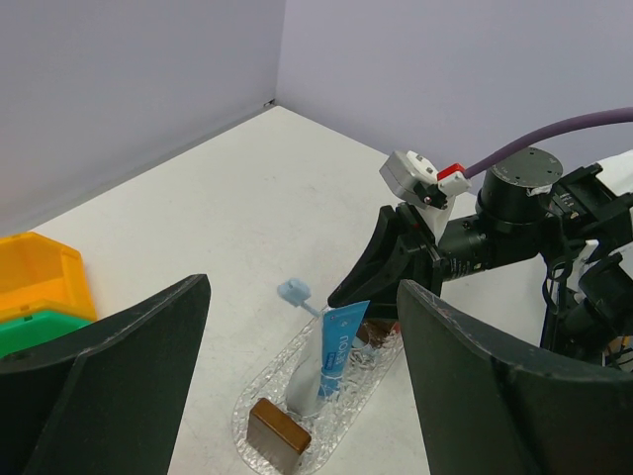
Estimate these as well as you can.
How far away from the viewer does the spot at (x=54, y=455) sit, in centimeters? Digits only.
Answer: 6.7
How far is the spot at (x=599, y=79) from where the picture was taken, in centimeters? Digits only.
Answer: 64.2
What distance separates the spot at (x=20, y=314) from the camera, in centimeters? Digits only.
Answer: 37.6
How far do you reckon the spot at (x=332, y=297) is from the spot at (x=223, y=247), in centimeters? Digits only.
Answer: 25.3
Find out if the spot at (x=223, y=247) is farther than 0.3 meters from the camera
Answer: Yep
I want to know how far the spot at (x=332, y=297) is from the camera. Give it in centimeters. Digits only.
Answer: 40.6
